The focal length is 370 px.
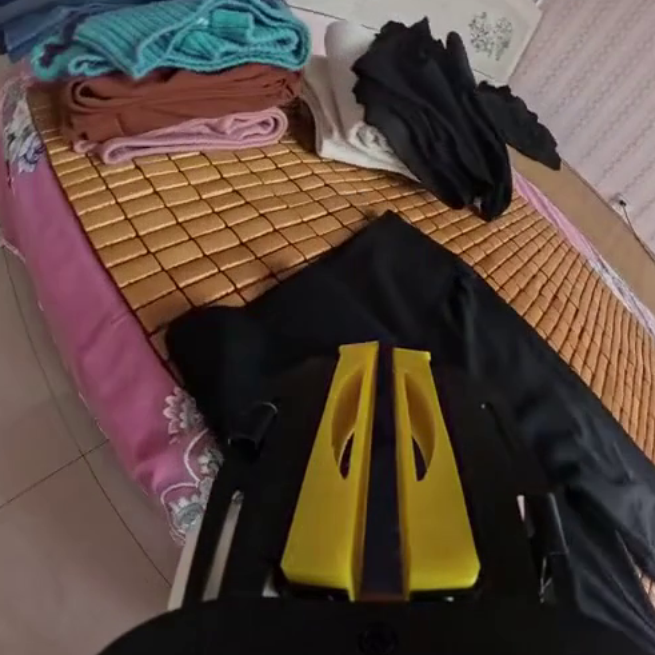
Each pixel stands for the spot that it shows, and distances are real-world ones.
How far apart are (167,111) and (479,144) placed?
0.43 meters

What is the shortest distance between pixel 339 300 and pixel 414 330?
0.272 ft

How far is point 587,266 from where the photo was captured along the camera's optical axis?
2.482 feet

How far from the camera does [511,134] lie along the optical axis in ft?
3.81

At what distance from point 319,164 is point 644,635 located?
2.410 feet

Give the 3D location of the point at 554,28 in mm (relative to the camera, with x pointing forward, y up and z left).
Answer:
(1271, 1497, -1020)

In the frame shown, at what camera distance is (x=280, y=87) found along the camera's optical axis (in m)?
0.42

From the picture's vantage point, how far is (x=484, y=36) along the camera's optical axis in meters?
1.19

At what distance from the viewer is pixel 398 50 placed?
49.3cm

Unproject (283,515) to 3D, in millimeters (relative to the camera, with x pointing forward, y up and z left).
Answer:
(70, -37, 10)

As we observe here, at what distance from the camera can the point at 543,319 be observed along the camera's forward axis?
0.51 m

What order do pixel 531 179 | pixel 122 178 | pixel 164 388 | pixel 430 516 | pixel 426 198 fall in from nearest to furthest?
pixel 430 516 → pixel 164 388 → pixel 122 178 → pixel 426 198 → pixel 531 179

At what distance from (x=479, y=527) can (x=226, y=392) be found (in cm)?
22.5

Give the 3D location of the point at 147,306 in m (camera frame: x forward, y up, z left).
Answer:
(0.291, 0.018, 0.146)

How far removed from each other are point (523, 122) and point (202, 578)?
165.0cm

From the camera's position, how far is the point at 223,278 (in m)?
0.33

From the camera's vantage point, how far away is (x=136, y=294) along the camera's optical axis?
0.29 meters

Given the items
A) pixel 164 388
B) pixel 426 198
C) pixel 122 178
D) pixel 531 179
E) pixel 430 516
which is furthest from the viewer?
pixel 531 179

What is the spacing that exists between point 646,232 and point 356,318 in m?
1.81

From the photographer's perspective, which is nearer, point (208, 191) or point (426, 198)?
point (208, 191)

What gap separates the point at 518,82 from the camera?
149.9 centimetres

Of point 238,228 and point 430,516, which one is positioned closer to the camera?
point 430,516

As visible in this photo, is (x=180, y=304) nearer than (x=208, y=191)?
Yes
